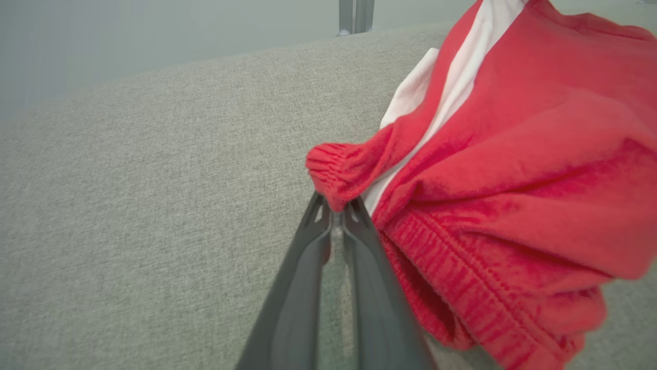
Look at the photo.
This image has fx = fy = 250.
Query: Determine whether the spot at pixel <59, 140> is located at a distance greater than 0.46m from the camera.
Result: No
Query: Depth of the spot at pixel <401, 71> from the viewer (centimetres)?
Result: 21.9cm
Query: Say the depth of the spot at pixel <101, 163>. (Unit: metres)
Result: 0.172m
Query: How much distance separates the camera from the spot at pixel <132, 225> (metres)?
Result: 0.140m
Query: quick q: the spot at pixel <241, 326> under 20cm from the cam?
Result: Yes
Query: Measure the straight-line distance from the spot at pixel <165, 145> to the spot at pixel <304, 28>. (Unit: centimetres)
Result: 48.5cm
